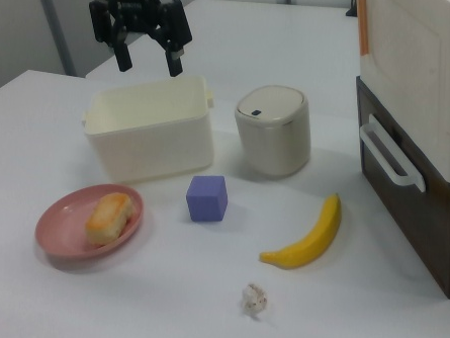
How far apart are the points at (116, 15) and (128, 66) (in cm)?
9.2
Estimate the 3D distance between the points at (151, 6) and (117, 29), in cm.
7.0
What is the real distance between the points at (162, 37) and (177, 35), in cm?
2.6
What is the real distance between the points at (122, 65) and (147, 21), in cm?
9.9
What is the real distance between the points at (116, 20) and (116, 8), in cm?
1.6
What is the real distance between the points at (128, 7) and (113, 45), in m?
0.071
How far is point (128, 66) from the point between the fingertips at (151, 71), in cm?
4.3
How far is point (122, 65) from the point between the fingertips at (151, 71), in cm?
4.5
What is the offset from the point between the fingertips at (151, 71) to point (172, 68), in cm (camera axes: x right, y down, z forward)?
3.6, 0.0, -3.7
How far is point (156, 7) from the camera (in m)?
0.809
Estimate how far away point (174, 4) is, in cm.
79.9
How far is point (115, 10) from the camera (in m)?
0.836
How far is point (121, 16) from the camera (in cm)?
82.5
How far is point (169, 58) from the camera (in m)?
0.833
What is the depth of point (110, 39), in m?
0.867
